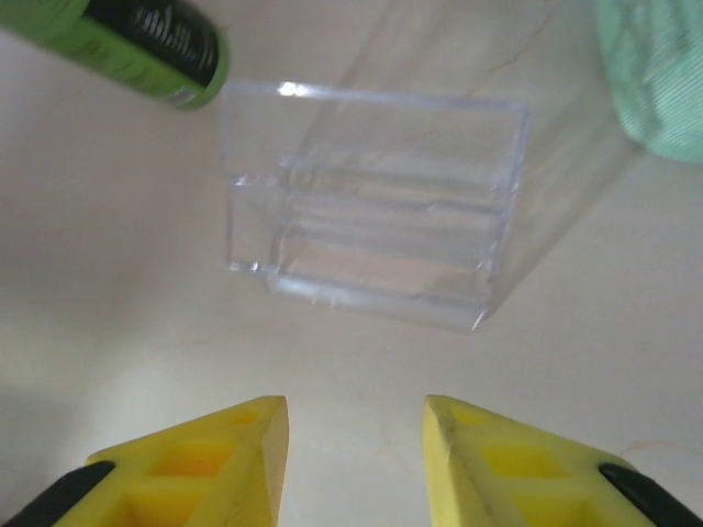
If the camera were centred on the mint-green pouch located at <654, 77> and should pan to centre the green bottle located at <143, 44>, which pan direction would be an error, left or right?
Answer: right
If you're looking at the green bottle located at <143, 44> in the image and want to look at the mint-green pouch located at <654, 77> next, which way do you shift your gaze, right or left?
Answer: right
